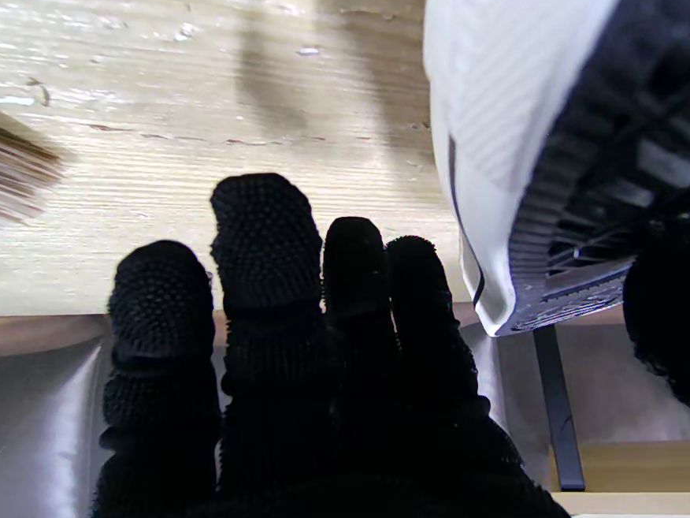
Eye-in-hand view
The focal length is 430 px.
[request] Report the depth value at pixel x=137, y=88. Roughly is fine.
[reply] 11 cm
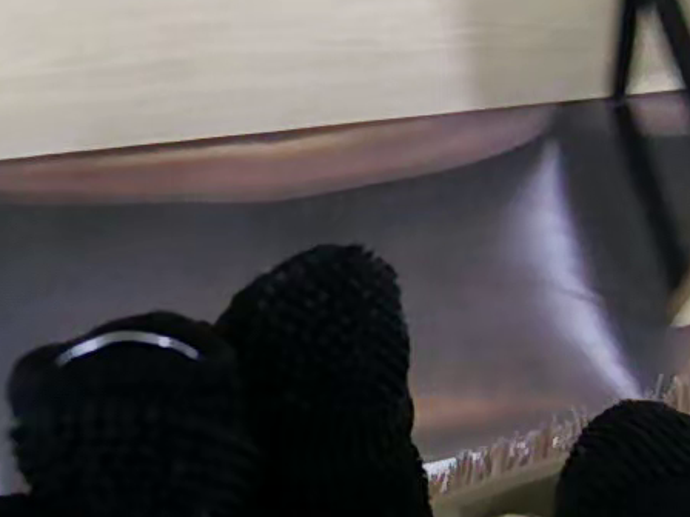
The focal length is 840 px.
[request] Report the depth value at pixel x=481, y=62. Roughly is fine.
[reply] 53 cm
